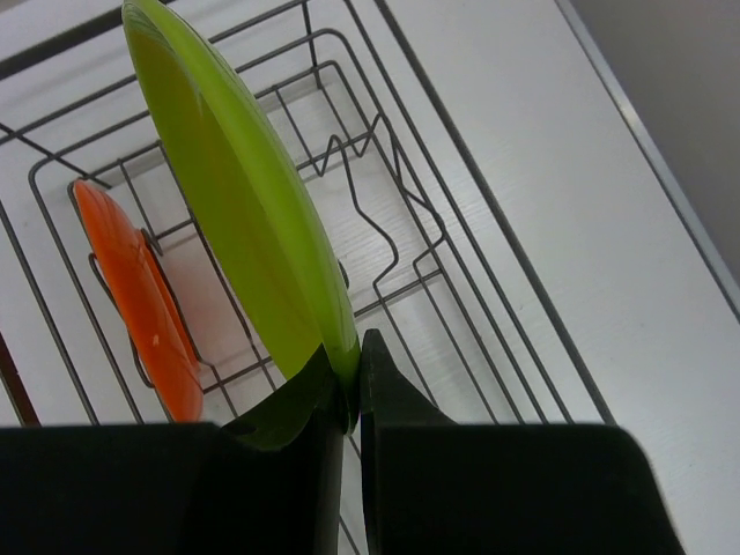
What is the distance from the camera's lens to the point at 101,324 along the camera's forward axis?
327mm

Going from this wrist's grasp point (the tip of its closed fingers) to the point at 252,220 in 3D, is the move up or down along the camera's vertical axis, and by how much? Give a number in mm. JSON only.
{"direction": "up", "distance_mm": 43}

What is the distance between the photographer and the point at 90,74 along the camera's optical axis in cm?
34.6

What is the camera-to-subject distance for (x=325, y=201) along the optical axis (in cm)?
33.9

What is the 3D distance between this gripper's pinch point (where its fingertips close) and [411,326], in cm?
18.5

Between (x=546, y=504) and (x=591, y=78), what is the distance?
0.398m

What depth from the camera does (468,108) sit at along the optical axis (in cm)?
34.7

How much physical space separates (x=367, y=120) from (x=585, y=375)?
0.809 ft

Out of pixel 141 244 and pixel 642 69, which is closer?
pixel 141 244

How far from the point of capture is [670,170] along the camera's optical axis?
13.99 inches

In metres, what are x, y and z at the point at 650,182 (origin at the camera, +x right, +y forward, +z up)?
(0.211, 0.344, 0.075)

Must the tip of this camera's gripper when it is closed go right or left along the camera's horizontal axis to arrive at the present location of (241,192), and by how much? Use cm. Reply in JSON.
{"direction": "left", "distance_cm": 4.6}

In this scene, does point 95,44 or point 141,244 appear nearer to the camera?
point 141,244

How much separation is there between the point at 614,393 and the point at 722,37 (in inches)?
9.95

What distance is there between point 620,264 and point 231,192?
28.7 centimetres

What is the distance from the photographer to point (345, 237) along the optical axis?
337mm

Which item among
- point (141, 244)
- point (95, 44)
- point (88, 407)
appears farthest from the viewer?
point (95, 44)

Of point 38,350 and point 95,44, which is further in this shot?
point 95,44

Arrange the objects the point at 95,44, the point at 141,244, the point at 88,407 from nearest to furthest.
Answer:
the point at 141,244, the point at 88,407, the point at 95,44

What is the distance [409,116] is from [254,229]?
205mm

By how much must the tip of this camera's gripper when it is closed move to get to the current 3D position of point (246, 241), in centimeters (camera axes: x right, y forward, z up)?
(-4.8, 4.4, 3.6)

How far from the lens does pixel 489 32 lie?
1.160 ft

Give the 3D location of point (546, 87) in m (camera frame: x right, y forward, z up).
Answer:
(0.134, 0.350, 0.149)

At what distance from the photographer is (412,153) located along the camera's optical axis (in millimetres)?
343

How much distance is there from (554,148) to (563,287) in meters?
0.106

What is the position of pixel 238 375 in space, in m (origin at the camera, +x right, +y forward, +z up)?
(-0.094, 0.322, -0.067)

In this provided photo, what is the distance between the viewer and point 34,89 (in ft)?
1.128
